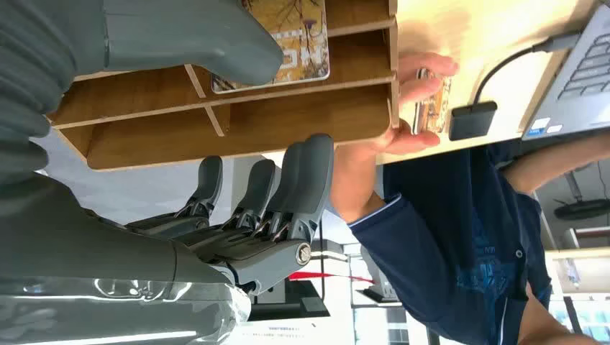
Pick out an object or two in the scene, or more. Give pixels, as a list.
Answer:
- wooden rack (238,134)

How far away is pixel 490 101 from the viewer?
0.381 meters

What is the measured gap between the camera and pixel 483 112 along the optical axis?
15.01 inches
